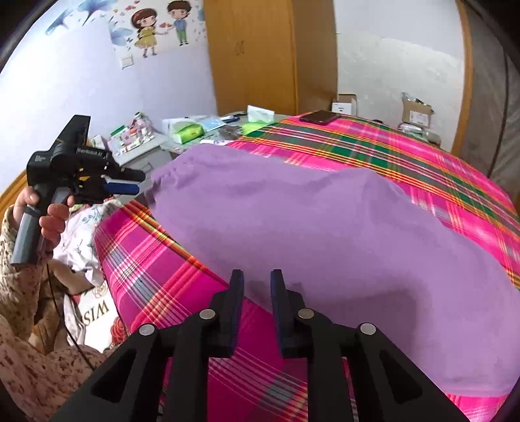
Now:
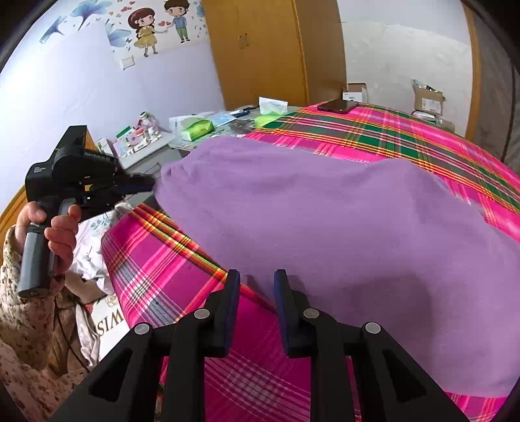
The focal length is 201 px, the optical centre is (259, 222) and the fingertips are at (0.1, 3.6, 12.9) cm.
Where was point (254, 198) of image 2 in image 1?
[229, 201]
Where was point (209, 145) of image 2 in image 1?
[194, 151]
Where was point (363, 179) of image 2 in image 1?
[324, 186]
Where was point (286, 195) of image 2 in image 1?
[257, 199]
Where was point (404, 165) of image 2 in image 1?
[363, 174]
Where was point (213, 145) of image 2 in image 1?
[197, 151]
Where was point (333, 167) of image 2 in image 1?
[301, 175]
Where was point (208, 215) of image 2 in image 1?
[188, 216]
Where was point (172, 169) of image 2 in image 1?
[161, 171]
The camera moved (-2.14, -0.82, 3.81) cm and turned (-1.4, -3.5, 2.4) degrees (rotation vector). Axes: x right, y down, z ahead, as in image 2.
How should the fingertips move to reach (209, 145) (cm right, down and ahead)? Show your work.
In image 1: (194, 151)
Lens distortion: small
Corrected for the turn = (194, 151) rotated by (1.4, 3.5, -2.4) degrees = (204, 149)
Disparity in x = 204 - 209 = -5 px, too small to triangulate
Depth ≈ 27.7 cm
Right of the camera ≈ -7.4 cm
Down from the camera ≈ -11.5 cm
From the fingertips = (right, down, depth) - fingertips = (-7.4, -11.5, 27.7) - (0.1, 3.6, 12.9) = (-7.5, -15.1, 14.8) cm
Is that point where the fingertips would close? no
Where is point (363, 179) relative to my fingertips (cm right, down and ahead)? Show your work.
In image 1: (324, 186)
Lens distortion: too large to triangulate
Depth ≈ 19.0 cm
Right of the camera ≈ 11.1 cm
Down from the camera ≈ -4.6 cm
From the fingertips = (right, down, depth) - fingertips = (11.1, -4.6, 19.0) - (0.1, 3.6, 12.9) = (11.0, -8.2, 6.1) cm
Is that point where the fingertips would close? no
